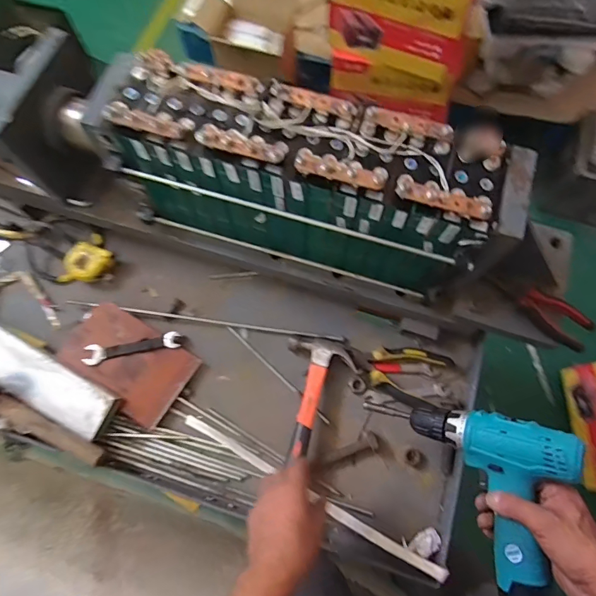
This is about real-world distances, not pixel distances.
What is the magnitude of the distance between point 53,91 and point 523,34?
1.408 m

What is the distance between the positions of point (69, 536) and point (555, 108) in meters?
2.076

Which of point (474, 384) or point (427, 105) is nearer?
point (474, 384)

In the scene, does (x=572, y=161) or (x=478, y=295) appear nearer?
(x=478, y=295)

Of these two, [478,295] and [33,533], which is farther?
[33,533]

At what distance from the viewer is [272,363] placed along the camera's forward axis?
71.7 cm

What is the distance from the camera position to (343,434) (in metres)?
0.682

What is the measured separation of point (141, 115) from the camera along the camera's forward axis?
500 millimetres

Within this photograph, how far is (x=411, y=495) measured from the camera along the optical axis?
2.131ft

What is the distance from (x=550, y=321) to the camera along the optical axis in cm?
59.9

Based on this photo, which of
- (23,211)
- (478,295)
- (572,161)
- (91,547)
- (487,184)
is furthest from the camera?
(572,161)

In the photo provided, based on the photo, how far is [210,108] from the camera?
20.51 inches

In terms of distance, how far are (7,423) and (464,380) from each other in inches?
29.44

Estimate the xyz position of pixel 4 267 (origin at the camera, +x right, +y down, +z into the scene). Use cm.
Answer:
(-55.5, -5.8, 77.4)

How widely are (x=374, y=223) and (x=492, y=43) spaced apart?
4.143 ft

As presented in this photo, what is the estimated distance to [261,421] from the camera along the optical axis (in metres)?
0.691

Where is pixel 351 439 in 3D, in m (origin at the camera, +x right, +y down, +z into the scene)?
(0.090, 0.235, 0.680)

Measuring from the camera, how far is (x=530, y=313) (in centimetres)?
63.5

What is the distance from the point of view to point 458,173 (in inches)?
19.17

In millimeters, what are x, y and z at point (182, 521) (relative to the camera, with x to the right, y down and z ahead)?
(-345, 664, 1217)

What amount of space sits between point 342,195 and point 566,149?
4.512 ft

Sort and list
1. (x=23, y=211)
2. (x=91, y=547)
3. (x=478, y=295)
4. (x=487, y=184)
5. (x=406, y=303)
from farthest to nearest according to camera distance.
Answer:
(x=91, y=547), (x=23, y=211), (x=406, y=303), (x=478, y=295), (x=487, y=184)

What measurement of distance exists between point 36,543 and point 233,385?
90.0cm
